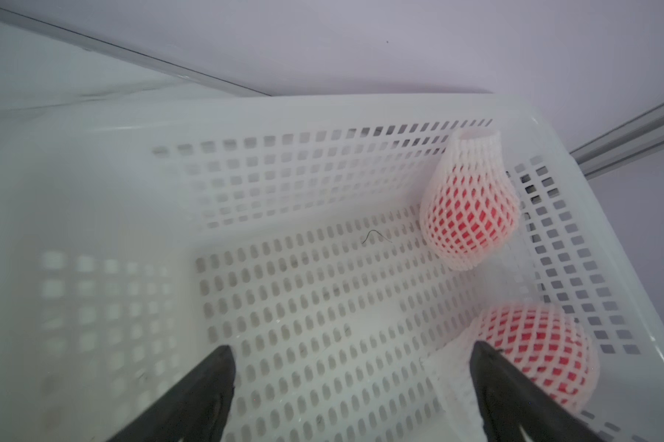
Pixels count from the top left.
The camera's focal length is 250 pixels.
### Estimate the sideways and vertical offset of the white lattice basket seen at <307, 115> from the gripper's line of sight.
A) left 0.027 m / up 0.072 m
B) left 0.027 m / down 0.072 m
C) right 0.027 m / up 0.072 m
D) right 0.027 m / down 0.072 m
A

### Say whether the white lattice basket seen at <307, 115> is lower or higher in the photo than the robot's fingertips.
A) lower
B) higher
B

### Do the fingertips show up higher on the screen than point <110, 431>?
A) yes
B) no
A

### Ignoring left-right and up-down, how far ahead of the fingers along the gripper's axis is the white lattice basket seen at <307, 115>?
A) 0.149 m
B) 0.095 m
B

